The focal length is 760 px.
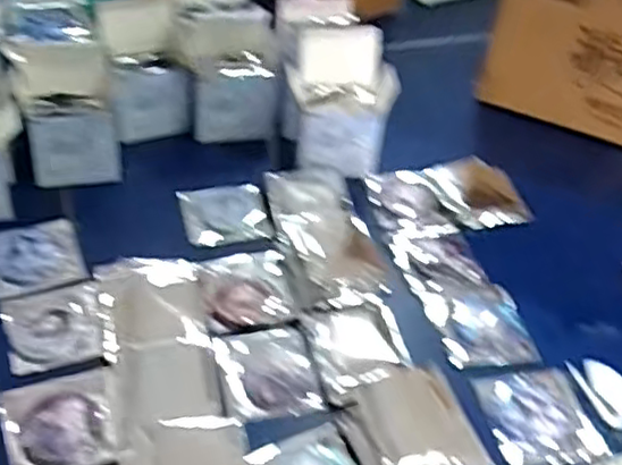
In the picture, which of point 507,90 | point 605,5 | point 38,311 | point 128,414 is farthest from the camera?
point 507,90

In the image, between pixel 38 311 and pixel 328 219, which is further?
pixel 328 219

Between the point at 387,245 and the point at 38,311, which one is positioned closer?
the point at 38,311

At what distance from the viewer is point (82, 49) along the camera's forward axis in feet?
2.911

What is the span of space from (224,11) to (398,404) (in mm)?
563

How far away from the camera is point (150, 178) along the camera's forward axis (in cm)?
95.4

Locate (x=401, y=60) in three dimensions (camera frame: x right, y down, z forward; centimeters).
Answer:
(14.3, -27.4, 122.3)

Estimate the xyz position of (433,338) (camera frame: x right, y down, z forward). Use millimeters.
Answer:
(131, 114, 828)

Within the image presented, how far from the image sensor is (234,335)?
777 millimetres

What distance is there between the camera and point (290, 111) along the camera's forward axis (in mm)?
1001

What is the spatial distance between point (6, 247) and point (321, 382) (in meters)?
0.385

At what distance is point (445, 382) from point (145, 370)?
0.281 meters

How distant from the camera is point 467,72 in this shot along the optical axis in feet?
3.852

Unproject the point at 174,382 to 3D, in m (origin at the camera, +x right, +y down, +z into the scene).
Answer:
(-0.128, 0.141, 0.709)

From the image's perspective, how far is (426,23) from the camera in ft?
4.711

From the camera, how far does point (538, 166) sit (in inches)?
43.72

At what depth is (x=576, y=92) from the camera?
1.076 metres

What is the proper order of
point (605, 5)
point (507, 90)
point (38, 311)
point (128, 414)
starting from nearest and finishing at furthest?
point (128, 414) → point (38, 311) → point (605, 5) → point (507, 90)

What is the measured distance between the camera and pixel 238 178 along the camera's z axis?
94.5cm

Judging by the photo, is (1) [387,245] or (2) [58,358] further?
(1) [387,245]

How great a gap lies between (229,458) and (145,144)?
1.595 feet

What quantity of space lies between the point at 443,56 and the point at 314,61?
0.344 meters

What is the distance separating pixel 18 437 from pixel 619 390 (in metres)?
0.571
